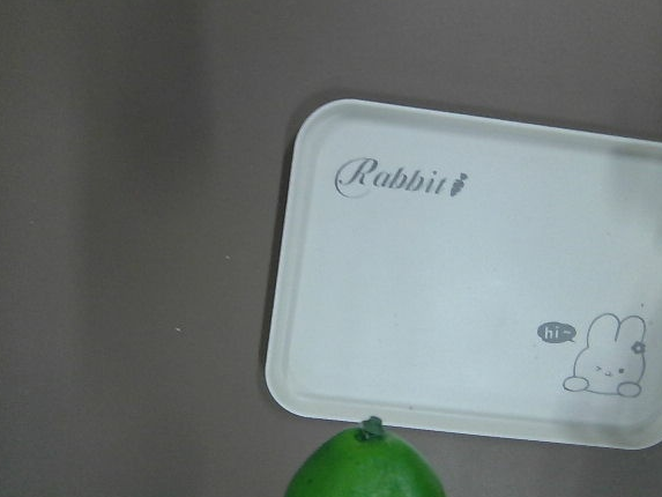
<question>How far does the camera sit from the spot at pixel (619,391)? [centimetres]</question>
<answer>roughly 40.4 cm</answer>
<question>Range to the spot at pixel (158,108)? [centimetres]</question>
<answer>roughly 34.5 cm</answer>
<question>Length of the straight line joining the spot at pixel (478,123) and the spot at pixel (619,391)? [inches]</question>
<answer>roughly 9.1 in</answer>
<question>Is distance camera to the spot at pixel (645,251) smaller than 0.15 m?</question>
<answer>no</answer>
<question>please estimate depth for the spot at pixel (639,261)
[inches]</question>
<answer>roughly 15.1 in</answer>
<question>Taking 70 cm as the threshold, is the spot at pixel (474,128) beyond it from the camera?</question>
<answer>no</answer>
